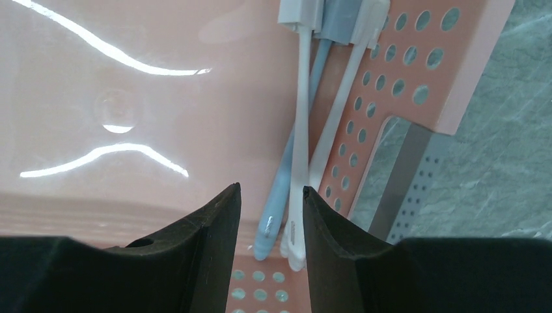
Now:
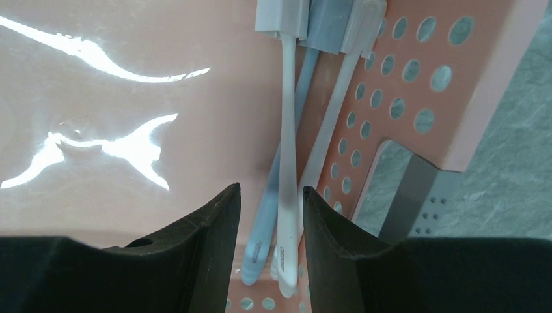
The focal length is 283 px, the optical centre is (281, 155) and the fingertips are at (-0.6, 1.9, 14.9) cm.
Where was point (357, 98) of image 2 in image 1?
[363, 84]
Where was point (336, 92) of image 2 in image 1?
[345, 79]
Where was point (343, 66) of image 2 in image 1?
[352, 55]
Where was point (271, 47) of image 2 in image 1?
[289, 42]
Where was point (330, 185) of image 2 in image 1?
[338, 163]
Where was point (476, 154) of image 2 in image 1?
[471, 143]
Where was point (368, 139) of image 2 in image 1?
[373, 117]
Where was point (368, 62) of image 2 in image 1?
[373, 52]
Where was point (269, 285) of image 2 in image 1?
[278, 261]
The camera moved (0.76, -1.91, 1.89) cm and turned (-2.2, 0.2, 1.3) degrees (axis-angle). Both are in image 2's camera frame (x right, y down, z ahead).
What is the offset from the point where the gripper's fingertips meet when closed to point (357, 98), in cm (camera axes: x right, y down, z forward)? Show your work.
Same point in image 1: (363, 84)
Lens distortion: small
With the camera's turn undone = (363, 84) rotated by (2.2, -0.2, -1.3) degrees = (361, 71)
Shift in y = 71 - 98 = -27 px
Pixels from centre = 71 - 155 = -84 px
Depth = (focal length × move down - pixels from centre × move ahead) / shift = (283 × (-1.91) - (-84) × 1.89) / (-27) = (-540.53 - (-158.76)) / (-27) = -381.77 / (-27) = 14.1 cm
Right of the camera = (x - centre x) × depth / focal length = (357 - 281) × 14.1 / 283 = 3.8 cm
Down from the camera = (y - centre y) × depth / focal length = (98 - 155) × 14.1 / 283 = -2.8 cm
From the fingertips = (right, down, depth) - fingertips = (3.8, -2.8, 14.1) - (-0.6, 1.9, 14.9) = (4.4, -4.7, -0.8) cm
Between the fingers? no
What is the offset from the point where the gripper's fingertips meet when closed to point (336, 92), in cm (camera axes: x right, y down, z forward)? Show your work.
Same point in image 1: (345, 79)
Lens distortion: small
With the camera's turn undone = (345, 79) rotated by (2.2, -0.2, -1.3) degrees = (343, 66)
Shift in y = 66 - 92 = -26 px
Pixels from centre = 66 - 155 = -89 px
Depth = (focal length × move down - pixels from centre × move ahead) / shift = (283 × (-1.91) - (-89) × 1.89) / (-26) = (-540.53 - (-168.21)) / (-26) = -372.32 / (-26) = 14.3 cm
Right of the camera = (x - centre x) × depth / focal length = (336 - 281) × 14.3 / 283 = 2.8 cm
Down from the camera = (y - centre y) × depth / focal length = (92 - 155) × 14.3 / 283 = -3.2 cm
From the fingertips = (right, down, depth) - fingertips = (2.8, -3.2, 14.3) - (-0.6, 1.9, 14.9) = (3.4, -5.1, -0.6) cm
Between the fingers? no
